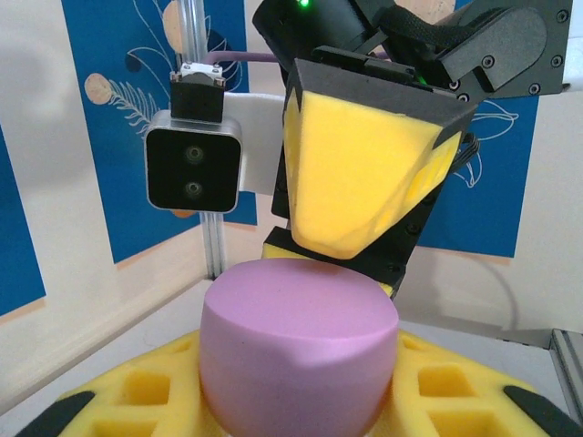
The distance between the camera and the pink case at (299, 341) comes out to 5.4 centimetres.
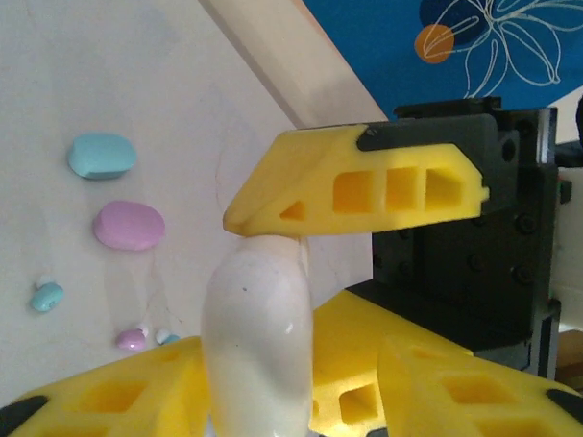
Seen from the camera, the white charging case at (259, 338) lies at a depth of 6.4 centimetres.
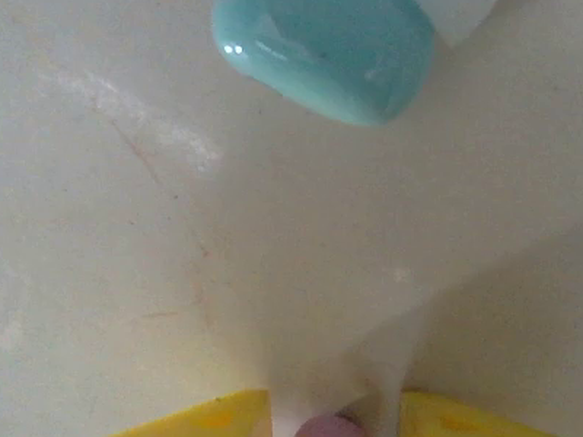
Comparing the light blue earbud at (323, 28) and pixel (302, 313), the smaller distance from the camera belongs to the light blue earbud at (323, 28).
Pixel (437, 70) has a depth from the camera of 6.1 centimetres.
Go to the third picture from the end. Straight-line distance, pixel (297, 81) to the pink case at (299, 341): 7.1 centimetres.
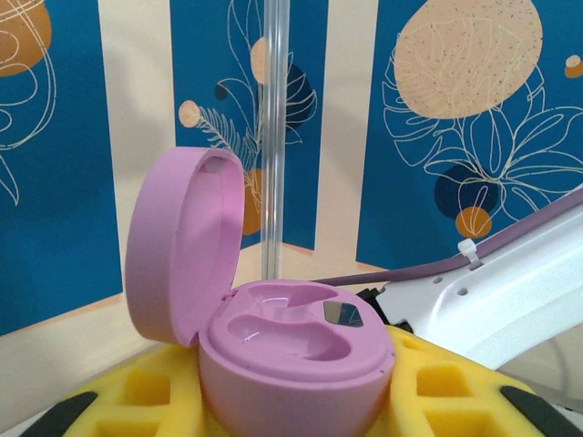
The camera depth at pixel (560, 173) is 57.4 centimetres.
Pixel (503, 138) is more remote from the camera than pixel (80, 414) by 55.6 centimetres.
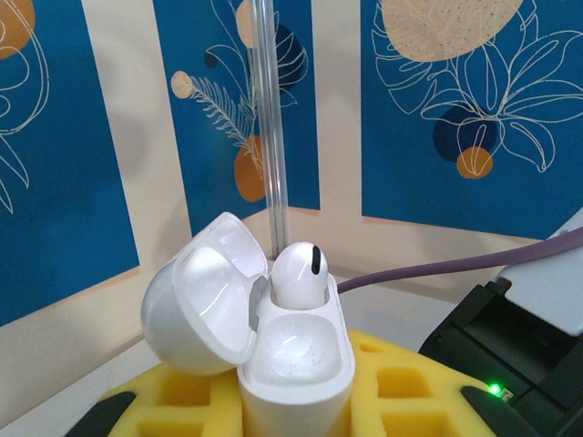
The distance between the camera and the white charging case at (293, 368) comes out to 6.0 centimetres.
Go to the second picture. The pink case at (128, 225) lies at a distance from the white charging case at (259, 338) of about 29.7 centimetres.
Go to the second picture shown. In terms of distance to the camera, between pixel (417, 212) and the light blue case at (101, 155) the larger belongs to the light blue case at (101, 155).
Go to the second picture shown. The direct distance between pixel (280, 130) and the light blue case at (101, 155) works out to 35.6 centimetres.
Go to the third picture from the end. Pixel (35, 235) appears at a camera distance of 8.7 centimetres.
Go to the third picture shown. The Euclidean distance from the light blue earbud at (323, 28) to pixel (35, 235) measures 5.8 centimetres.
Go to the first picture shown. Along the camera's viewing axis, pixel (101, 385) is 6.4 centimetres out.
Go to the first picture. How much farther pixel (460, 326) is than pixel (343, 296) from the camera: 62.9 centimetres.
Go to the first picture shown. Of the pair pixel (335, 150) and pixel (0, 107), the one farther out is pixel (0, 107).
